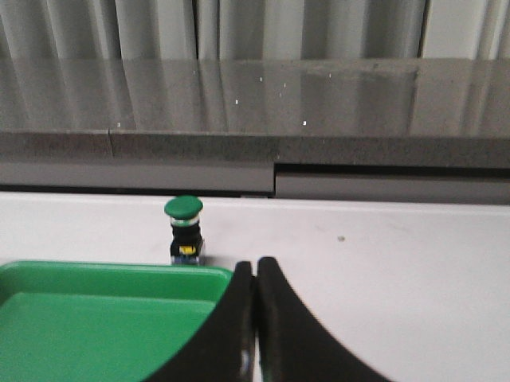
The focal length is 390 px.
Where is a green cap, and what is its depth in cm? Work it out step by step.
Position in the image: (185, 207)
Endpoints: (164, 207), (202, 207)
Apparent size = 202 - 164 = 38 px
Actual size: about 3.6 cm
Depth = focal length * actual size / apparent size = 390 * 3.6 / 38 = 36.9 cm
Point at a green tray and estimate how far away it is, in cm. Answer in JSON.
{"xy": [78, 321], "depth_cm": 35.7}
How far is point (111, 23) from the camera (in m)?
1.044
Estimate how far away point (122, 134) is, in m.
0.532
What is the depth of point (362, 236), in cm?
47.0
